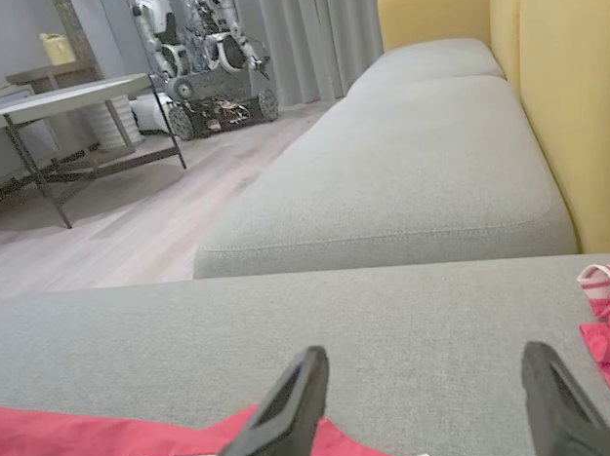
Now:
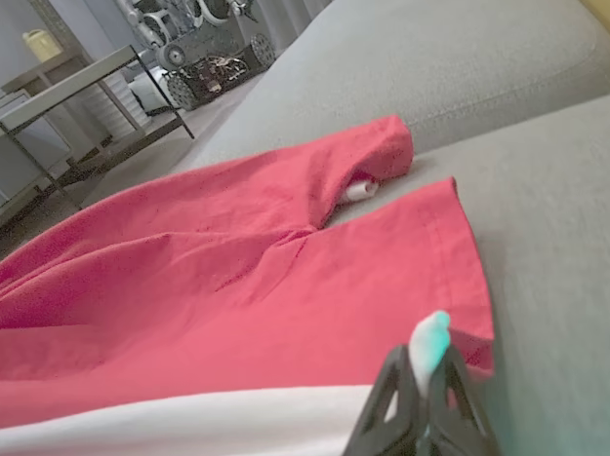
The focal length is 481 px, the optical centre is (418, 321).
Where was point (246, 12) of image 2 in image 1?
[260, 68]
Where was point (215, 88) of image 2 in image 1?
[214, 126]
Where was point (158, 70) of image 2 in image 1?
[163, 97]
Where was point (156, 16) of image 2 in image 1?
[174, 49]
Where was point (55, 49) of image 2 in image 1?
[69, 56]
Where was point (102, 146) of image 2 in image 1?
[89, 151]
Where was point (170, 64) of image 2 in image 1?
[177, 95]
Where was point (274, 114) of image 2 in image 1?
[300, 196]
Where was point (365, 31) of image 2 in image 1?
[381, 143]
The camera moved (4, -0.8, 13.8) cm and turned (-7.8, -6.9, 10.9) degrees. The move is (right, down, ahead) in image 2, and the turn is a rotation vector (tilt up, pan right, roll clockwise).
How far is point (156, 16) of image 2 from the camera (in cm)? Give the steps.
In image 1: (174, 49)
Lens distortion: too large to triangulate
Depth by eye: about 298.2 cm
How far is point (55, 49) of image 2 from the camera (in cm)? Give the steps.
In image 1: (69, 56)
Lens distortion: too large to triangulate
Depth by eye: about 250.8 cm
